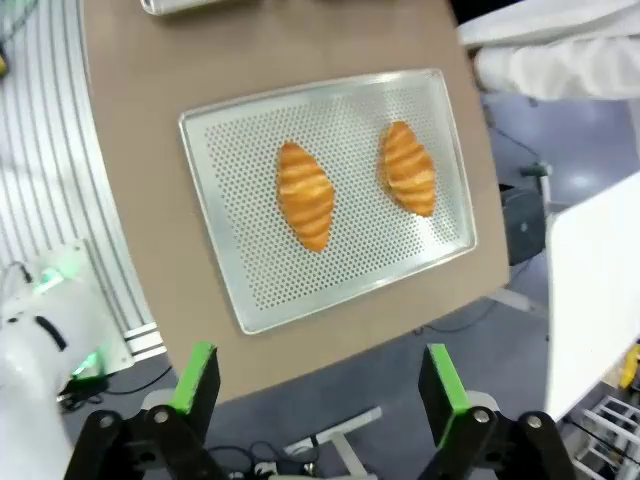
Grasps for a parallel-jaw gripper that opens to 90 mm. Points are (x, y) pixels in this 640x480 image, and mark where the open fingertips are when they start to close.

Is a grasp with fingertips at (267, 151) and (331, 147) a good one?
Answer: No

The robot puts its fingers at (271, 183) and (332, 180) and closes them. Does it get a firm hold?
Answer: Yes

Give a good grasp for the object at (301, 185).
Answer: [[270, 199], [336, 195]]

